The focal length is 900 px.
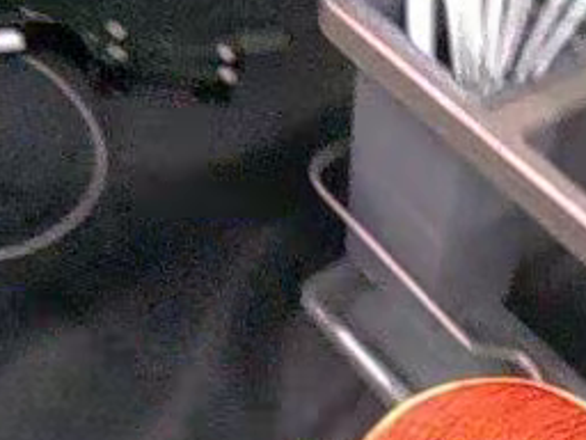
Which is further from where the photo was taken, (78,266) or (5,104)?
(5,104)

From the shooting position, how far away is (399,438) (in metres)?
0.157

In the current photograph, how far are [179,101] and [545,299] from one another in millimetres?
213

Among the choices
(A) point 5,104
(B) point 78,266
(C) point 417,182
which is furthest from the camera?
(A) point 5,104

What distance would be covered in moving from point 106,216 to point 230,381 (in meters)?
0.106

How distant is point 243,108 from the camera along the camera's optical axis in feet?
1.570

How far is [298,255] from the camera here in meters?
0.416

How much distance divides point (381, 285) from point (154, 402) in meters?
0.100

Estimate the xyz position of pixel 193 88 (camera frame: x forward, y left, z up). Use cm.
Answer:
(36.5, 3.8, 5.2)

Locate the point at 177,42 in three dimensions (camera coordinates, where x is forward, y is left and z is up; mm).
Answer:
(361, 44, 70)

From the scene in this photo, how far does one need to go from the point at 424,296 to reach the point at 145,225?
166mm

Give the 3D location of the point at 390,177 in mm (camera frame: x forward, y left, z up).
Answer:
(309, -34, 15)

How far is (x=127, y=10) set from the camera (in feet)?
1.177

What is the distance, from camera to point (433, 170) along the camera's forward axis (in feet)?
0.930

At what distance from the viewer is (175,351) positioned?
38.3 centimetres

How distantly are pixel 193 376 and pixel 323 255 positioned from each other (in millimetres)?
82

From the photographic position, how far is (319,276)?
387mm

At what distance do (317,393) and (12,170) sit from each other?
7.25 inches

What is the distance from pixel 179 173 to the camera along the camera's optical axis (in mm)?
448

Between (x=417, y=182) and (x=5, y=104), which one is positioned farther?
(x=5, y=104)

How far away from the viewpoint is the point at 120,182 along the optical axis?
0.444 m

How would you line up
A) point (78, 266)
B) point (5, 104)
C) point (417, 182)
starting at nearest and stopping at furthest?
point (417, 182) → point (78, 266) → point (5, 104)
